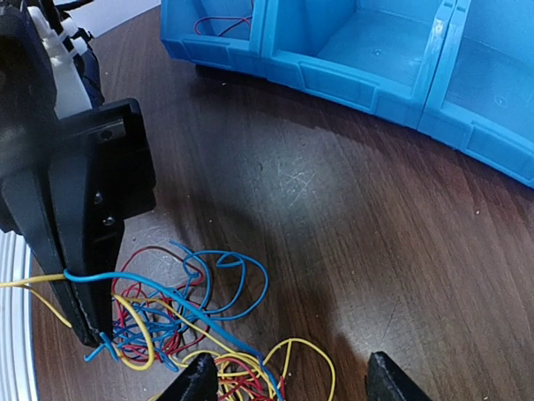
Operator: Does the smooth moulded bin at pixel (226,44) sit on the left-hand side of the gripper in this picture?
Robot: yes
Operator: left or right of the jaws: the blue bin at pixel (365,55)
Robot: right
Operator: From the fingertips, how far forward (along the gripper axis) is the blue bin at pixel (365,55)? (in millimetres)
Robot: 291
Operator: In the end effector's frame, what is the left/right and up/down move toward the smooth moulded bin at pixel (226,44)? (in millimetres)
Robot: 63 to the left, 133 up
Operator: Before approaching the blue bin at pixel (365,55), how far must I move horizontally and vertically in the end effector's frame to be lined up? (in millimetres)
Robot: 89 to the right, 128 up
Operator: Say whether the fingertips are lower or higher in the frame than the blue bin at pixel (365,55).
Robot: lower
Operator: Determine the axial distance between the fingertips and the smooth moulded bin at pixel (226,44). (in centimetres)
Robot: 24.7
